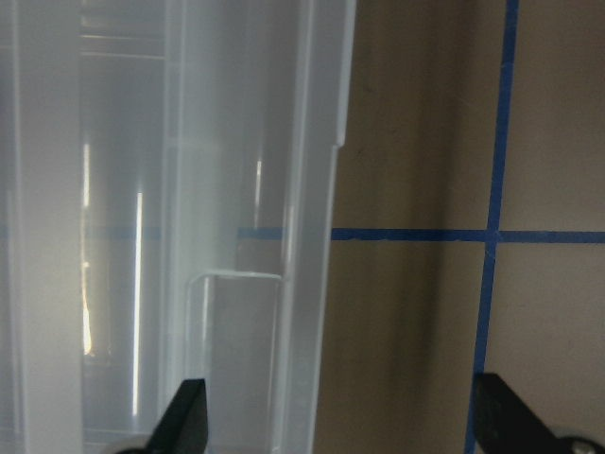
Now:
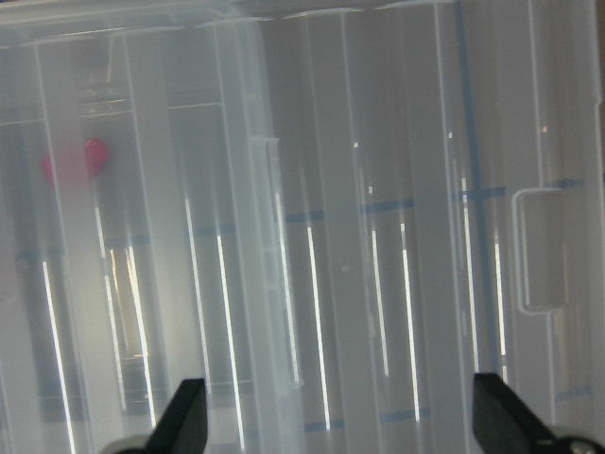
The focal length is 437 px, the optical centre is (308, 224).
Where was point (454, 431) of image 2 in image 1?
out of view
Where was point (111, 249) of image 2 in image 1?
out of view
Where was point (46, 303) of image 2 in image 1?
out of view
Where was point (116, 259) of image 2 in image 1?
out of view
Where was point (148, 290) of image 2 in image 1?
out of view
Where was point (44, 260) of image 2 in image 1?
out of view
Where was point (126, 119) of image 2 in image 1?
out of view
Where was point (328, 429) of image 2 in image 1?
out of view
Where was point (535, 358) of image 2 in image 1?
out of view
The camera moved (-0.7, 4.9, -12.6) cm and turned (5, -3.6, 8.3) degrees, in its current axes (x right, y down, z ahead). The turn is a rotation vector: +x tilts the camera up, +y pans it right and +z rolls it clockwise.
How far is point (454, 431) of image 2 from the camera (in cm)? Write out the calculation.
Same point in image 1: out of view, so can't triangulate
Estimated depth ≈ 32.1 cm
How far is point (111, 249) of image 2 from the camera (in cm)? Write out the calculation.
Same point in image 1: out of view, so can't triangulate
Estimated depth ≈ 31.2 cm
